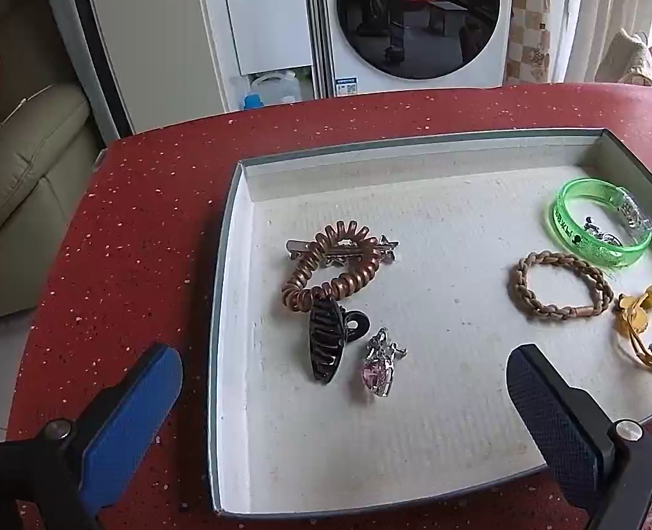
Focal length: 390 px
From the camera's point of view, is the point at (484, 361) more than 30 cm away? no
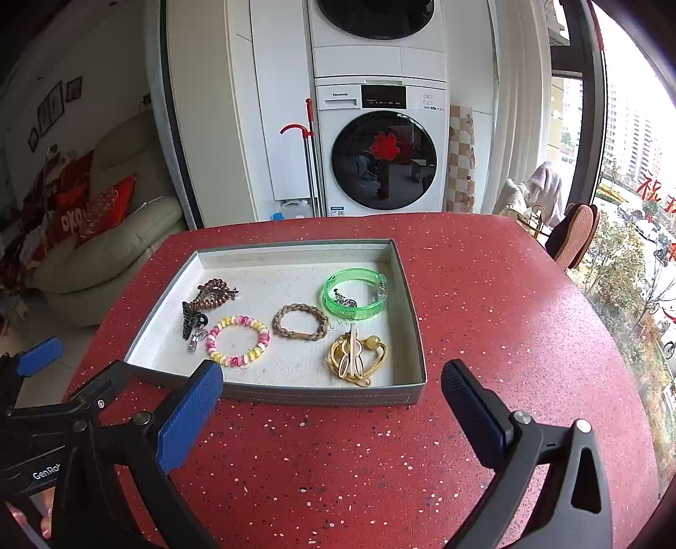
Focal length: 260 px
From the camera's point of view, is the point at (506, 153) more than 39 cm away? yes
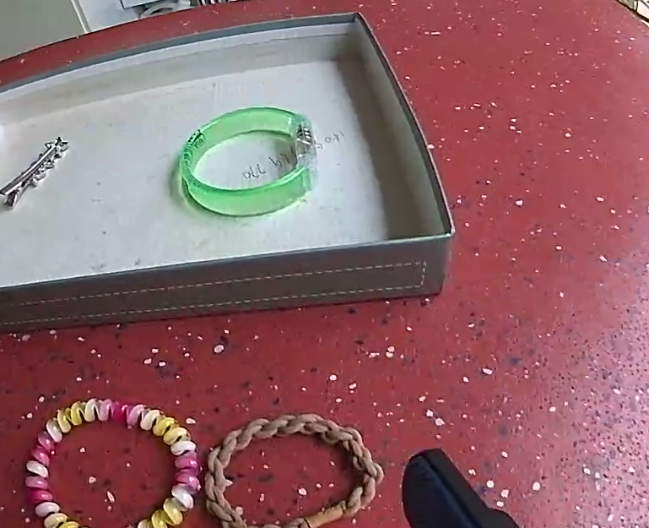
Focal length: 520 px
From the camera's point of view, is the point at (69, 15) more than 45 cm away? yes
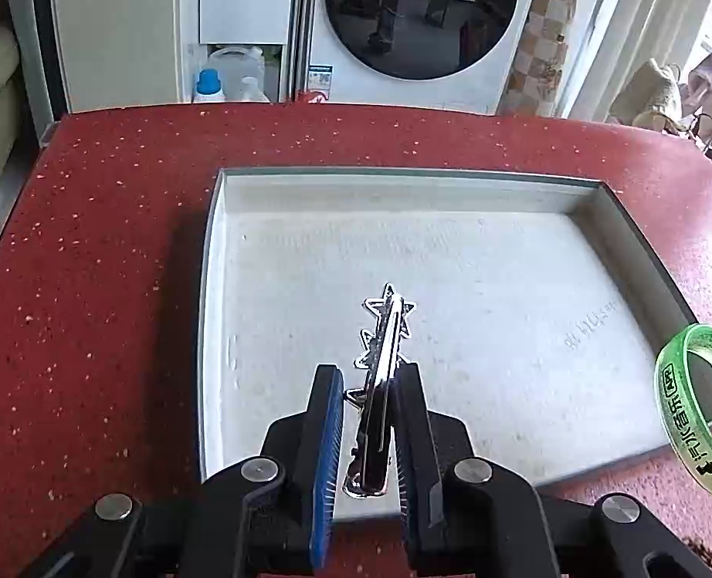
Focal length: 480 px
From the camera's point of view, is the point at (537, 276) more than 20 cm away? yes
